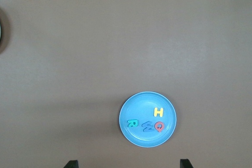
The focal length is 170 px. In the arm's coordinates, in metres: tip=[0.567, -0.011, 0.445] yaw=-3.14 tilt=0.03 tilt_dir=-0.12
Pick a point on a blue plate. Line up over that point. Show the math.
Blue plate: pixel (140, 105)
Spot straight below the gripper: (141, 102)
Offset right in the picture: about -0.003 m
Offset up in the picture: about -0.012 m
Picture right, in the arm's axes = (cos(yaw), sin(yaw)) = (cos(-3.14), sin(-3.14)) = (-1.000, -0.002)
Picture up, in the arm's axes = (-sin(yaw), cos(yaw)) = (0.002, -1.000)
Move = offset right * picture right + offset up * picture up = -0.003 * (-1.000, -0.002) + (-0.012) * (0.002, -1.000) = (0.003, 0.012) m
New position = tip + move = (0.567, -0.011) + (0.003, 0.012) = (0.570, 0.001) m
Distance to move = sqrt(0.003^2 + 0.012^2) = 0.012 m
Lined up before the move (within 0.02 m)? 0.012 < 0.02, so yes
